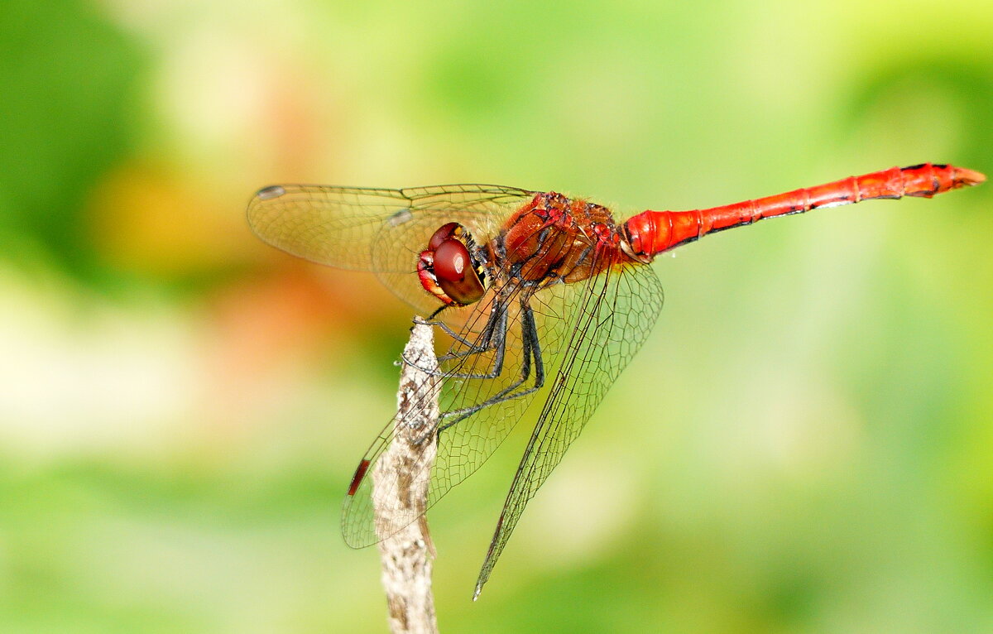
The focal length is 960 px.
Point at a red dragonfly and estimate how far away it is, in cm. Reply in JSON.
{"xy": [516, 302], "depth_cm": 5.3}
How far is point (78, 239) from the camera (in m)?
0.057
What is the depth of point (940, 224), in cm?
6.2
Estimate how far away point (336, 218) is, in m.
0.059
